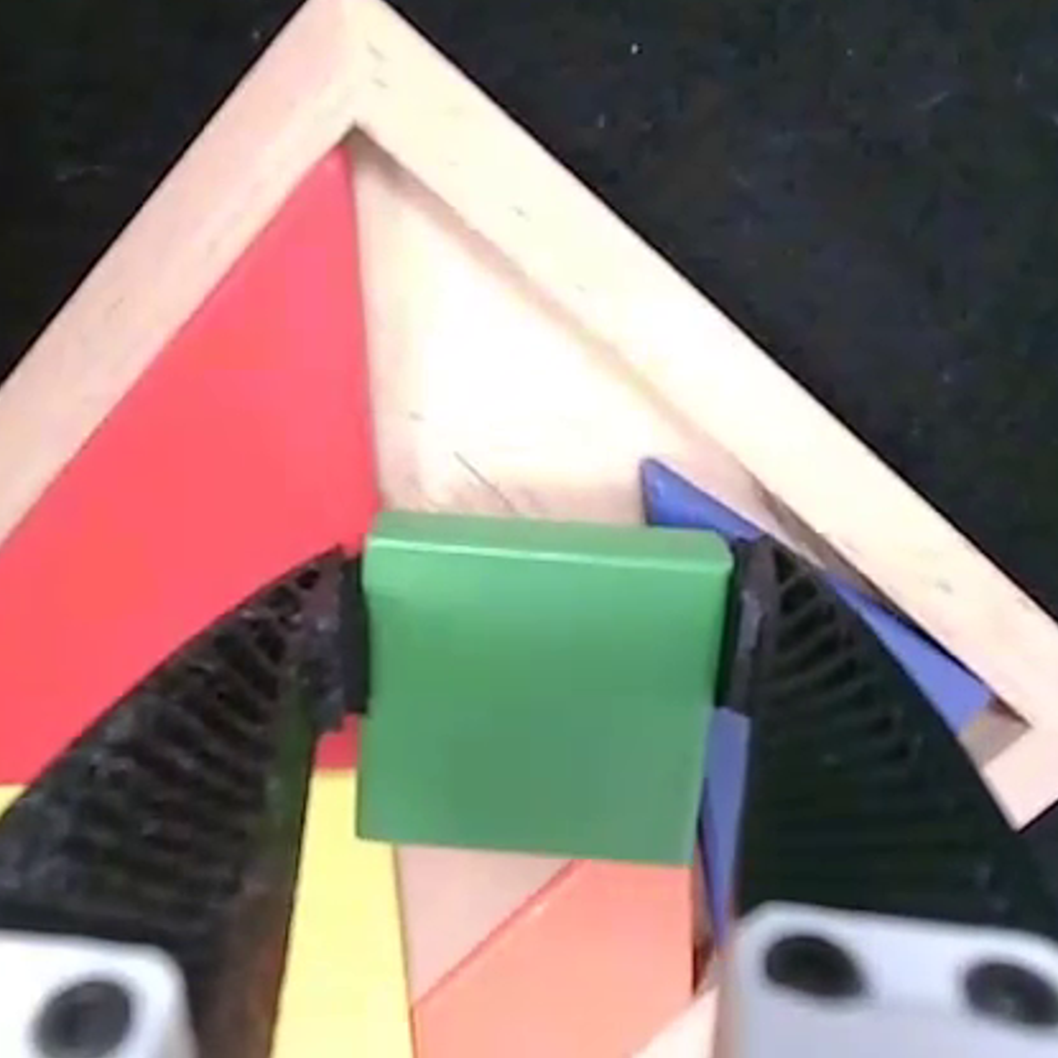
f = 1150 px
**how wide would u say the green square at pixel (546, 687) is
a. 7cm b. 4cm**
b

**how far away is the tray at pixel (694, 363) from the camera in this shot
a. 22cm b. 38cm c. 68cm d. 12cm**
d

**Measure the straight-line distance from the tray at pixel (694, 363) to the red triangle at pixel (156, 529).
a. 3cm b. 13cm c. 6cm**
c

